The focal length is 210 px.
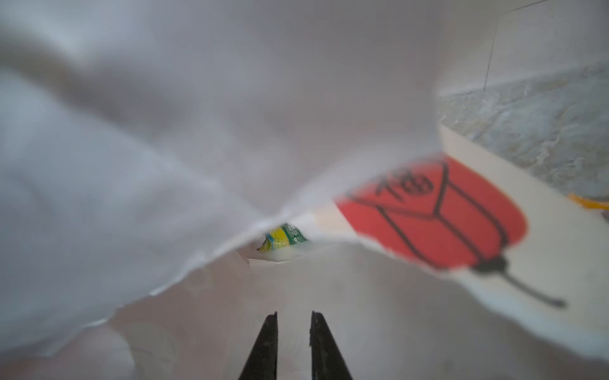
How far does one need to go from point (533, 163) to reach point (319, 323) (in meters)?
0.274

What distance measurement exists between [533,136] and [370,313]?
0.823ft

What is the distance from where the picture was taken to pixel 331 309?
21.6 centimetres

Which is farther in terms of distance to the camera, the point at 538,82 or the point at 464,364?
the point at 538,82

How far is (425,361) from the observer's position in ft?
0.541

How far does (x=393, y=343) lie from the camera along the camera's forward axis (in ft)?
0.591

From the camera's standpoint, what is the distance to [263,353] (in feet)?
0.229

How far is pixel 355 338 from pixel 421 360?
0.052 m

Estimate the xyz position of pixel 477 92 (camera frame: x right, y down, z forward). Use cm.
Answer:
(25.8, -14.7, 29.9)

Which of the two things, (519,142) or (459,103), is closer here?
(519,142)

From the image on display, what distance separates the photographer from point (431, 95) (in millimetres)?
335

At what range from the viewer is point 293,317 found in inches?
8.94

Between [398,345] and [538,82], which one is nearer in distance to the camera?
[398,345]

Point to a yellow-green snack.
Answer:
[283,241]

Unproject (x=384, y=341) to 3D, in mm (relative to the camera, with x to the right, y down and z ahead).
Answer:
(79, 111, 183)

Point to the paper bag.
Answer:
[428, 214]

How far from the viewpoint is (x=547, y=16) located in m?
0.246

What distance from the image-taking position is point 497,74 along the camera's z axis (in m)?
0.297

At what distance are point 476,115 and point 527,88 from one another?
62 millimetres
